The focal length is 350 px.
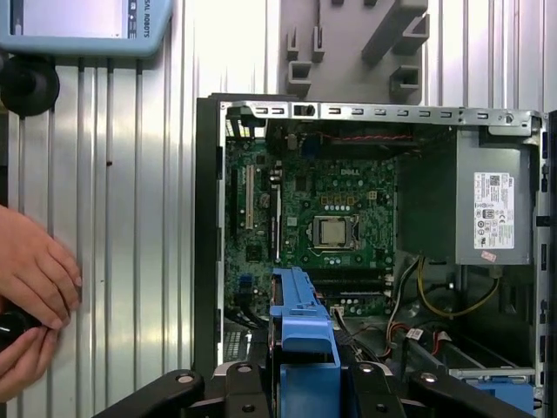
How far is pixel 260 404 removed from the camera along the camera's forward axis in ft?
0.304

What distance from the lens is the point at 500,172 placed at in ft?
1.150

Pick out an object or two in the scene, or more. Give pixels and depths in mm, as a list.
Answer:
- grey box (487, 200): 350 mm
- green motherboard (322, 219): 480 mm

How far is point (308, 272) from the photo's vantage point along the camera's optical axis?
47.8 cm

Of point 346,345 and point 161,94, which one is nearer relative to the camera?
point 346,345

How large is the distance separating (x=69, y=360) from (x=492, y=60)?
2.482 ft

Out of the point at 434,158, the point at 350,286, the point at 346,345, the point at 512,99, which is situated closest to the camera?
the point at 346,345

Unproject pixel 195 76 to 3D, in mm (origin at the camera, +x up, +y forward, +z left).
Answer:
(198, 493, 117)

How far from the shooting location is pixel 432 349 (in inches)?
16.80

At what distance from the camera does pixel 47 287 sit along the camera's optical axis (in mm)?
441

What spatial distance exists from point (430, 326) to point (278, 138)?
12.78 inches

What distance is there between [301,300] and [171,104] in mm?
408

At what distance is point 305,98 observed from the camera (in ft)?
1.622

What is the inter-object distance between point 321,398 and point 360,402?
0.030m

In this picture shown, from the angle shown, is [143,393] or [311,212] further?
[311,212]

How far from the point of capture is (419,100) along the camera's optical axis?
504 mm

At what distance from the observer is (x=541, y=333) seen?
0.343m

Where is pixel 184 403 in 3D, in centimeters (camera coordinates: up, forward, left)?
(-5.7, 10.2, 2.7)
